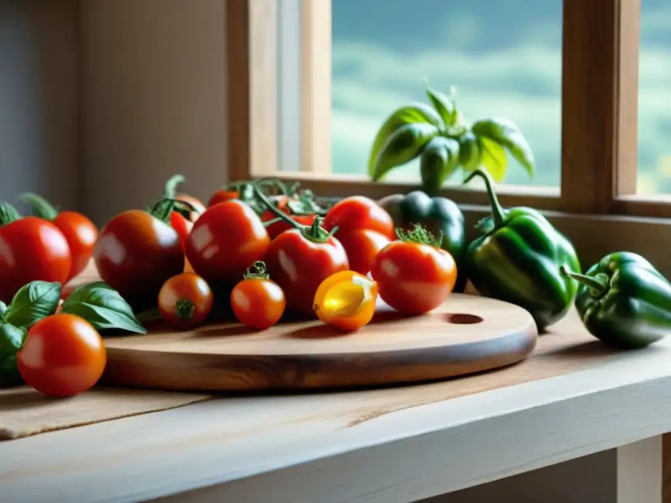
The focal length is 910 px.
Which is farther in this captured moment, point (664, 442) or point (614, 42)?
point (614, 42)

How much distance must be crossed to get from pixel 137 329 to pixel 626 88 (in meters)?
0.73

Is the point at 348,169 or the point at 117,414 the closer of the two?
the point at 117,414

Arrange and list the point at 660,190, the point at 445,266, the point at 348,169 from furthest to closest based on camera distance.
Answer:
the point at 348,169
the point at 660,190
the point at 445,266

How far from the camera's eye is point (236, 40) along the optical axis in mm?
1917

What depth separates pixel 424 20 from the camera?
177 centimetres

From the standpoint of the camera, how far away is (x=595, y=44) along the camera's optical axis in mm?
1216

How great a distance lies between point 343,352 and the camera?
786 millimetres

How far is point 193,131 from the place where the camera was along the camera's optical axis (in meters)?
2.07

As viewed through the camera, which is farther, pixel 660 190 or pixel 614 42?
pixel 660 190

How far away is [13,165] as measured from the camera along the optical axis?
229cm

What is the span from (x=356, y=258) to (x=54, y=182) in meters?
1.52

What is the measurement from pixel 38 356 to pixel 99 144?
1745 millimetres

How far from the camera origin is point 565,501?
3.52ft

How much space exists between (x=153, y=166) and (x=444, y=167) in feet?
3.29

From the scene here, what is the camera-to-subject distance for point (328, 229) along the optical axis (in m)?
1.14

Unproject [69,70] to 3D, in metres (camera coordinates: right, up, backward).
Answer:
(-0.71, 0.49, -2.43)

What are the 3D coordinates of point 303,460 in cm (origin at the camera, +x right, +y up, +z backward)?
(-2, -14, -61)

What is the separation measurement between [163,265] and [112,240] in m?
0.06

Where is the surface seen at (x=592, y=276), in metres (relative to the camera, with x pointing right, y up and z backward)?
(0.27, -0.03, -0.95)

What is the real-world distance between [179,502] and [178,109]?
5.37 ft

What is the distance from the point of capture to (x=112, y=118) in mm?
2330

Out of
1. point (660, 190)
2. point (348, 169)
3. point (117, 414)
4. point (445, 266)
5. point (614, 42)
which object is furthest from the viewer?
point (348, 169)
